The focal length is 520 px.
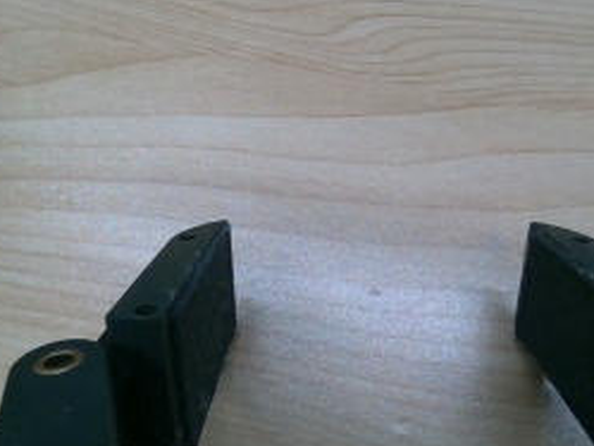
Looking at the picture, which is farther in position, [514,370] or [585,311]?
[514,370]

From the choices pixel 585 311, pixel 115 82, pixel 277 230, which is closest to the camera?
pixel 585 311

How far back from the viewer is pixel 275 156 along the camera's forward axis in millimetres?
131

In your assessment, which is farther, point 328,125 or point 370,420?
point 328,125

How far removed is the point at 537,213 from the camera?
11.9 cm

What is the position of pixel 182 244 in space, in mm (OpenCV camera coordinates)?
(-19, 4, 87)

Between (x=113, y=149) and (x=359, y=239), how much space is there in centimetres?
6.6

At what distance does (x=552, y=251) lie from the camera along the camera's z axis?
0.080 meters

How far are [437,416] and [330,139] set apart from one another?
7.1cm

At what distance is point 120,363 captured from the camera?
6.6 cm

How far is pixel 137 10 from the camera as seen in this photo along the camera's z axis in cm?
16.2

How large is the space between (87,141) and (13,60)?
4.1cm

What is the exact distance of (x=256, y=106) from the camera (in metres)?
0.140

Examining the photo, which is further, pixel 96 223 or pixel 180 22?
pixel 180 22

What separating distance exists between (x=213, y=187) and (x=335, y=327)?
46mm

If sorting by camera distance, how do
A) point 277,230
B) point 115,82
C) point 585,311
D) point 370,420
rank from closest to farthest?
point 585,311
point 370,420
point 277,230
point 115,82

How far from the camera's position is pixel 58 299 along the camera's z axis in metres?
0.114

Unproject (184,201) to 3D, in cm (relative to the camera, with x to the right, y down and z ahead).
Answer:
(-2.6, -0.5, 12.5)

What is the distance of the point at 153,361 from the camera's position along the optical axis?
0.216ft

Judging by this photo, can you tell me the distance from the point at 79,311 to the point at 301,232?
50mm

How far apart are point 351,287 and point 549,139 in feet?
0.219

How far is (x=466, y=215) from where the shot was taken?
11.9 centimetres

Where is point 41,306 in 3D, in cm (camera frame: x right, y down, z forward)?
(-5.4, 1.8, 11.3)
